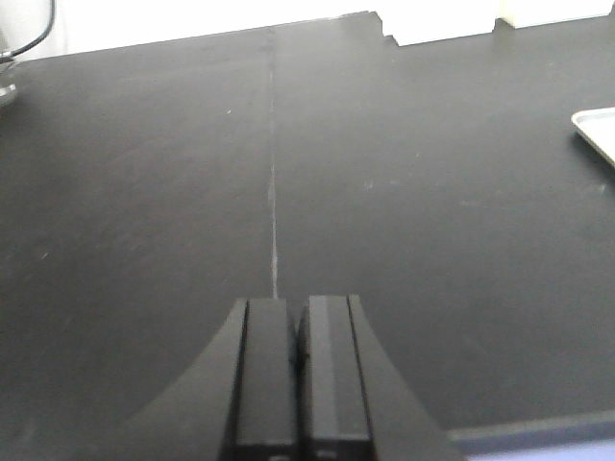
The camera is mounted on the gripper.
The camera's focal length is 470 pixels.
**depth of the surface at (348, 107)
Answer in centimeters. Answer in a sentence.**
The estimated depth of the surface at (348, 107) from the camera is 52.0 cm.

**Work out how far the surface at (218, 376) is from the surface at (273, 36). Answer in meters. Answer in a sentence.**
The segment joining the surface at (218, 376) and the surface at (273, 36) has a length of 0.753 m.

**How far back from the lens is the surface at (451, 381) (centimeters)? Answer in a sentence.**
Measured from the camera, the surface at (451, 381) is 24.3 cm away.

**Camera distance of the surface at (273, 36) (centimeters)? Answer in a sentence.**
In this image, the depth of the surface at (273, 36) is roughly 77.0 cm.

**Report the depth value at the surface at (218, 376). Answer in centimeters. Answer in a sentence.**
The surface at (218, 376) appears at a camera distance of 8.5 cm.

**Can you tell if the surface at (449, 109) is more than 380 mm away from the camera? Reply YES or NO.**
YES

